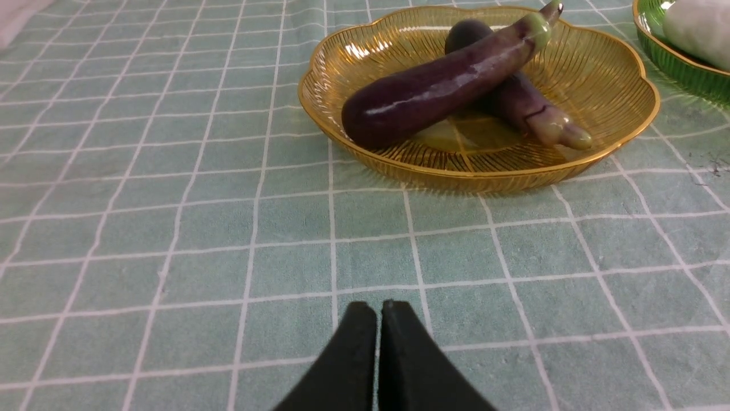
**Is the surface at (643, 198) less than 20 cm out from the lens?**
No.

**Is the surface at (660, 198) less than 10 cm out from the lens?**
No.

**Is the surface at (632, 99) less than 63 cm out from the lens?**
Yes.

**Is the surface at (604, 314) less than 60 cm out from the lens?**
Yes.

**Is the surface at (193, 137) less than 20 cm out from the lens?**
No.

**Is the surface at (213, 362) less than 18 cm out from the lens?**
No.

